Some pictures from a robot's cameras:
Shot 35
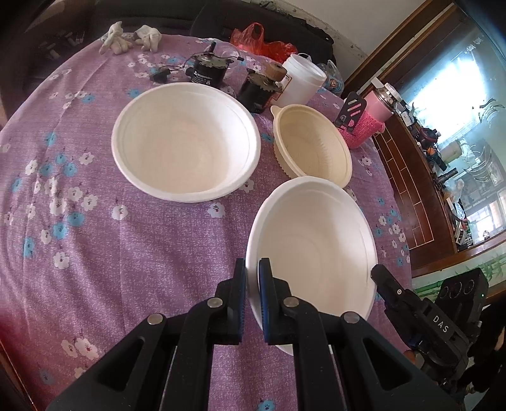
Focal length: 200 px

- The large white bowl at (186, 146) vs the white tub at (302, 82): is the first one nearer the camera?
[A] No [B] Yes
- B
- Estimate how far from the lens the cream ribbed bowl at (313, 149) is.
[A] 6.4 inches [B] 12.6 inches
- B
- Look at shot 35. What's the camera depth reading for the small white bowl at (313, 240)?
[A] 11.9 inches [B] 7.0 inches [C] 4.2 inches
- B
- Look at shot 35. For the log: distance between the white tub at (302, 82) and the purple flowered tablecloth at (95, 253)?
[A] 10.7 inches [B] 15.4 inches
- B
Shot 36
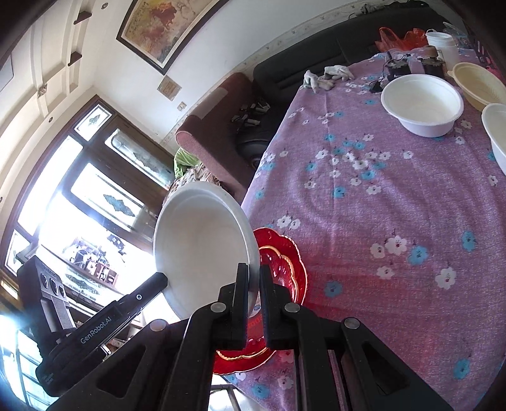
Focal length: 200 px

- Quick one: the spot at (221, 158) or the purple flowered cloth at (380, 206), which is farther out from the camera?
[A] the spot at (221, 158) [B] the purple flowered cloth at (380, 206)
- A
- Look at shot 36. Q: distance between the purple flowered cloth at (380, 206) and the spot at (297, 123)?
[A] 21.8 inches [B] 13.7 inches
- B
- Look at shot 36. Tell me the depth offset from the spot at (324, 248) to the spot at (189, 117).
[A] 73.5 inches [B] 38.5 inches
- B
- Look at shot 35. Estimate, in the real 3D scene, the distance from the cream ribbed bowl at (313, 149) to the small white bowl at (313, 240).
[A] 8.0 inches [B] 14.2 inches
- A
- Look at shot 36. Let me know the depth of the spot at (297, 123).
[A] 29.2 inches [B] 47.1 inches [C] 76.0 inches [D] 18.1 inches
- D
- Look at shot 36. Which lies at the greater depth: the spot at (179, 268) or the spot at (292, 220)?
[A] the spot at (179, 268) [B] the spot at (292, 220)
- B
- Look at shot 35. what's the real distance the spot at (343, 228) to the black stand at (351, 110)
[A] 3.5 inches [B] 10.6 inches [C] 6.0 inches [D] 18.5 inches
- B
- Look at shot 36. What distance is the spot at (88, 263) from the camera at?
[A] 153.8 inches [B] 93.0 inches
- B
